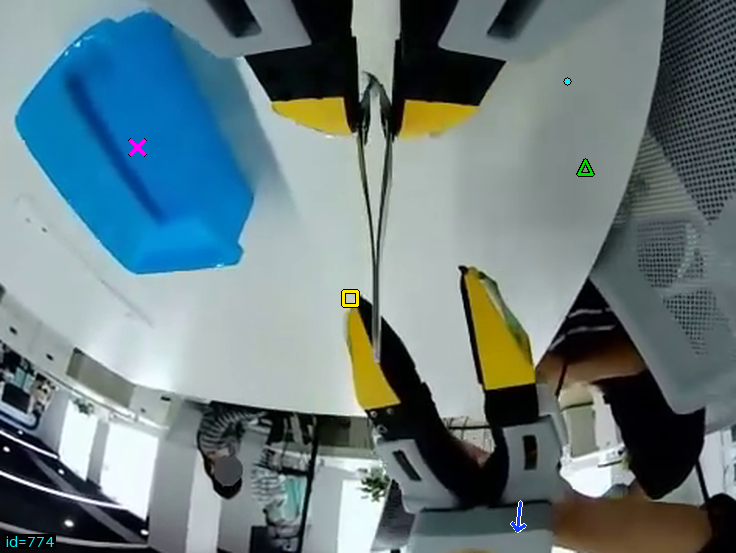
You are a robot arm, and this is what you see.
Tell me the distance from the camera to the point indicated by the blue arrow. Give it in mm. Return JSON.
{"result_mm": 109}
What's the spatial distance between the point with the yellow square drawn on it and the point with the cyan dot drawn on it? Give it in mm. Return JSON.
{"result_mm": 256}
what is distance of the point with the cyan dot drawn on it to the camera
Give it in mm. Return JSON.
{"result_mm": 128}
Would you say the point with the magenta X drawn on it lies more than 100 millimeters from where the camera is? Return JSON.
{"result": true}
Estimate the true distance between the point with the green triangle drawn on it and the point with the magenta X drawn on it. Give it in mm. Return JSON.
{"result_mm": 305}
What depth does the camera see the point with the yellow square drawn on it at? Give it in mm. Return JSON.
{"result_mm": 315}
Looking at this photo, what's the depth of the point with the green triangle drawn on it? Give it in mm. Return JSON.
{"result_mm": 169}
